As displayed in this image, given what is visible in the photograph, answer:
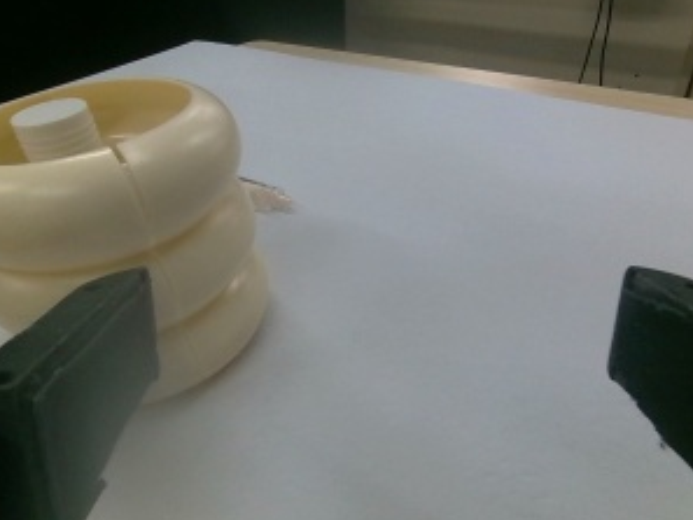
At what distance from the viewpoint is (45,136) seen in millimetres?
171

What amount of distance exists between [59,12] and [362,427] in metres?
0.959

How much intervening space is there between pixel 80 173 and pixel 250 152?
0.780 ft

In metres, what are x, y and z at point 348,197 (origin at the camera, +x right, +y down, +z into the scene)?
(0.001, -0.038, 0.305)

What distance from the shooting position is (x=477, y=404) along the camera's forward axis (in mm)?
183

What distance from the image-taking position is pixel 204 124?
16.1 centimetres

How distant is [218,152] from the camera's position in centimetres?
16.2

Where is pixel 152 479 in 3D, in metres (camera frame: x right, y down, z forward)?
(-0.065, 0.073, 0.169)

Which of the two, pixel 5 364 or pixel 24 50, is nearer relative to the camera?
pixel 5 364

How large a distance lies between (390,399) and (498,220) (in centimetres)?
13.0

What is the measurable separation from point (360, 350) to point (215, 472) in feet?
0.233

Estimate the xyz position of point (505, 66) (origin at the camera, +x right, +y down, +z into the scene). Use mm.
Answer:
(474, -579, 1511)

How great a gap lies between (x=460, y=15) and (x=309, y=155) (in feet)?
4.514

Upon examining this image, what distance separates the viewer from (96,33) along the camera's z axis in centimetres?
90.4

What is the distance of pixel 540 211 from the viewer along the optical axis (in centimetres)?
27.8

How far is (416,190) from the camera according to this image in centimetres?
30.6

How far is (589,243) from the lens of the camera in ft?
0.824

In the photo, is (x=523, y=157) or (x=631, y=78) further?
(x=631, y=78)

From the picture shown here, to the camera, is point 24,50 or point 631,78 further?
point 631,78

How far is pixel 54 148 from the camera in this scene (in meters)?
0.175

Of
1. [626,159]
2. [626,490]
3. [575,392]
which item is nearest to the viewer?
[626,490]

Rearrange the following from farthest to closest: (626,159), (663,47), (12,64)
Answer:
1. (663,47)
2. (12,64)
3. (626,159)

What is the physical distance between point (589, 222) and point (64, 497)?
0.866 ft
